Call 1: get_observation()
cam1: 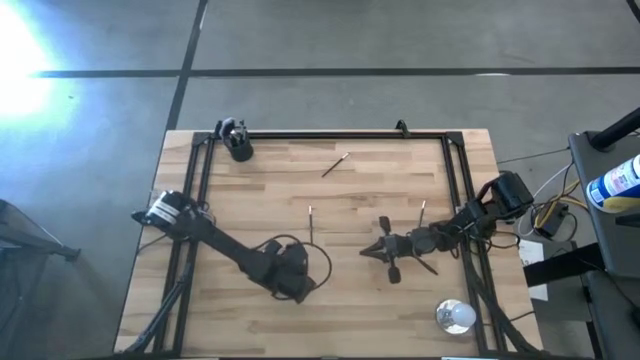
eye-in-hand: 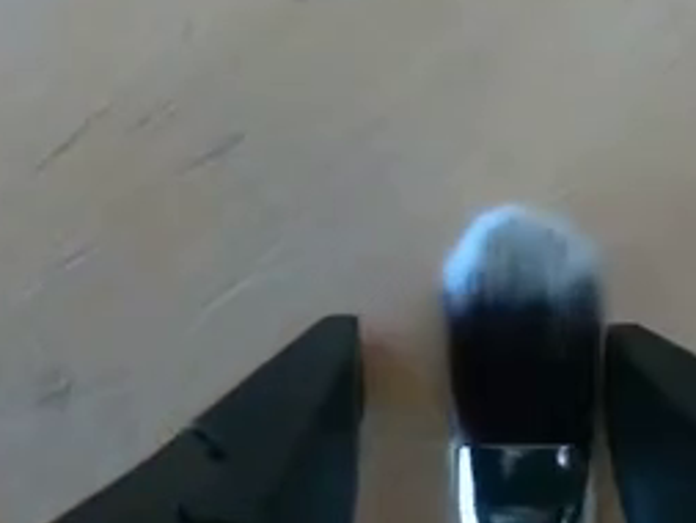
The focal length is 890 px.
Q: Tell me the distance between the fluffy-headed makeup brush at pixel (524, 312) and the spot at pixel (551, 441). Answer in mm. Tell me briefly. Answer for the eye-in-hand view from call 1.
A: Roughly 15 millimeters.
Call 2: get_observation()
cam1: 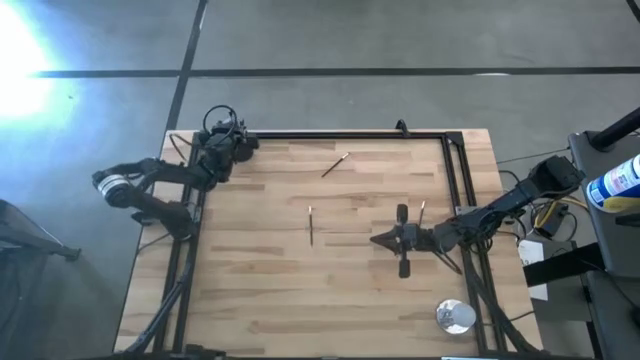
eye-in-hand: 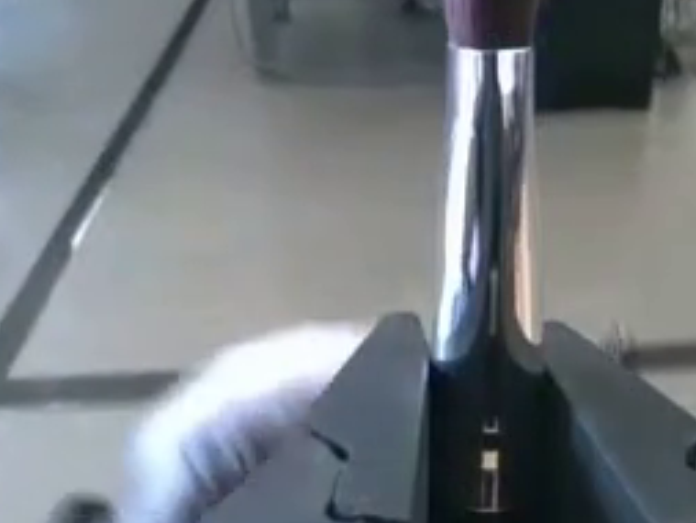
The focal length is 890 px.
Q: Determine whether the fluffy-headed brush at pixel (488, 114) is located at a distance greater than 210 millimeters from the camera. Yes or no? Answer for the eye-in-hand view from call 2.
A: No
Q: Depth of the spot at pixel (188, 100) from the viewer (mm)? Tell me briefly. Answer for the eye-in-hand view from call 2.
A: Close to 2634 millimeters.
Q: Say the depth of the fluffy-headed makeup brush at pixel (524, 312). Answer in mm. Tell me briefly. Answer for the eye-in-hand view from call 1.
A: 102 millimeters or so.
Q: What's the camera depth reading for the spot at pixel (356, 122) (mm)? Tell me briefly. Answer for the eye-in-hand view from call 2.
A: Maybe 2420 millimeters.
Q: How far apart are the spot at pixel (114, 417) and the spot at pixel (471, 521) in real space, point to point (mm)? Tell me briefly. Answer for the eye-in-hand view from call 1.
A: Close to 41 millimeters.
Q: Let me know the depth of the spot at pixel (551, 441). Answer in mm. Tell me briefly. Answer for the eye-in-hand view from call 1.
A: About 100 millimeters from the camera.
